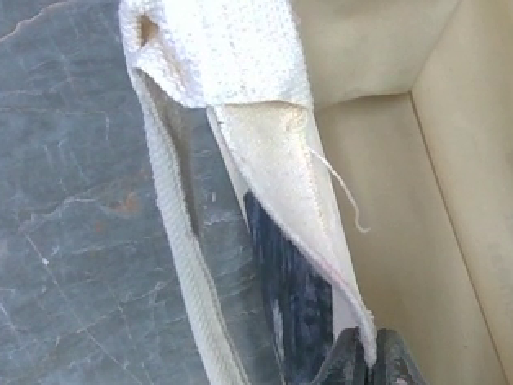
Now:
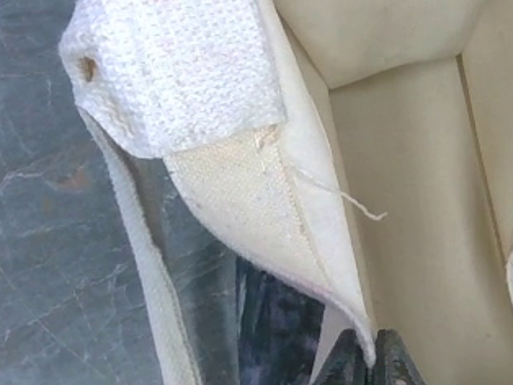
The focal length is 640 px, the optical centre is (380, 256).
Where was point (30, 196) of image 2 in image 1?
[85, 218]
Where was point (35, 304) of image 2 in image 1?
[83, 314]
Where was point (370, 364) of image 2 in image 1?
on the gripper
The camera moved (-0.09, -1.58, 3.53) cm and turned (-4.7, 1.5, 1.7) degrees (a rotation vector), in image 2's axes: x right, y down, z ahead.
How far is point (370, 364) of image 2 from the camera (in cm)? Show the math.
Match in image 1: it moves with the camera, so can't triangulate
Estimated depth ≈ 12.3 cm
